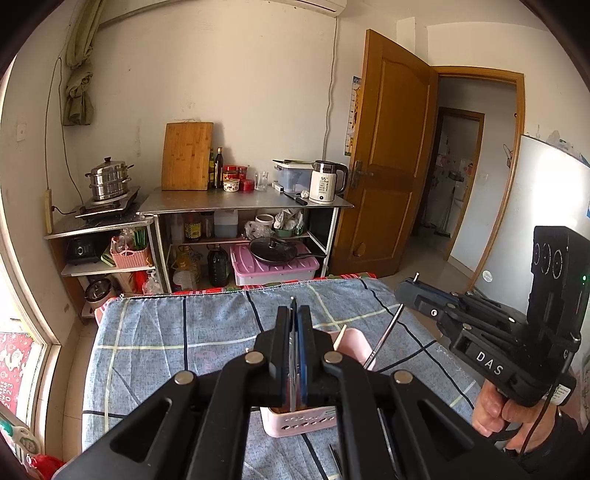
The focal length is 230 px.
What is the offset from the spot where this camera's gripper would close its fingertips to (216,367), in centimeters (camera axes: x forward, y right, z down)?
(22.1, -13.4, 16.7)

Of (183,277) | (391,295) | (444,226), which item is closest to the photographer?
(391,295)

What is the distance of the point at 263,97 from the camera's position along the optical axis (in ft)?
4.00

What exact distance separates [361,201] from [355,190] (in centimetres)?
9.7

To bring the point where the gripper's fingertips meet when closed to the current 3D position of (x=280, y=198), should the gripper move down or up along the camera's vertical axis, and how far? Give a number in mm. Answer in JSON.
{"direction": "up", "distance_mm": 349}

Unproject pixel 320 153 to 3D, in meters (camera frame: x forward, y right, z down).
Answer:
(1.558, 0.216, -0.739)

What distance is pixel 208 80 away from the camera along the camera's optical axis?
1.04 m

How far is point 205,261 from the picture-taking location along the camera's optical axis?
155.1 cm

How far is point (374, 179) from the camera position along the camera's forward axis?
1408mm

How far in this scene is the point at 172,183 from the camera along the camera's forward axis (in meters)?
1.23

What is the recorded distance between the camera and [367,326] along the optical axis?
0.49 m

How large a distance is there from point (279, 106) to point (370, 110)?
0.59m

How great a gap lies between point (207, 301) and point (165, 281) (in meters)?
0.81

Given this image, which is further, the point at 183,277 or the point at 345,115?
the point at 345,115

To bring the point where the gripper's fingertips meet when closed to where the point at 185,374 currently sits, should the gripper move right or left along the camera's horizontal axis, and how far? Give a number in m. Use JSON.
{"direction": "left", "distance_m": 0.038}

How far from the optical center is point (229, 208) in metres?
1.07

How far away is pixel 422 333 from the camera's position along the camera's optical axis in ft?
1.53

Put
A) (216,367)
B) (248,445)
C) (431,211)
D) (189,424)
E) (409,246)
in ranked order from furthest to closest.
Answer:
(431,211) → (409,246) → (216,367) → (248,445) → (189,424)

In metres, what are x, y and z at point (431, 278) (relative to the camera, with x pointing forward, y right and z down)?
(2.054, 1.464, 0.263)

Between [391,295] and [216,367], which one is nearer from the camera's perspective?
[216,367]

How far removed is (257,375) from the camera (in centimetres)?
7.2

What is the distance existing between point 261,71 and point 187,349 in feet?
5.11

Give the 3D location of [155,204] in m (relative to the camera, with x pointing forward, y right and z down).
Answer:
(0.998, -0.704, -0.254)

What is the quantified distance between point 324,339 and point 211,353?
0.36 metres

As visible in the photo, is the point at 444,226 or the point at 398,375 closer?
the point at 398,375

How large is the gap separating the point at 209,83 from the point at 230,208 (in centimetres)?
86.5

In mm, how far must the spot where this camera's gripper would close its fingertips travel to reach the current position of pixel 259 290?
444
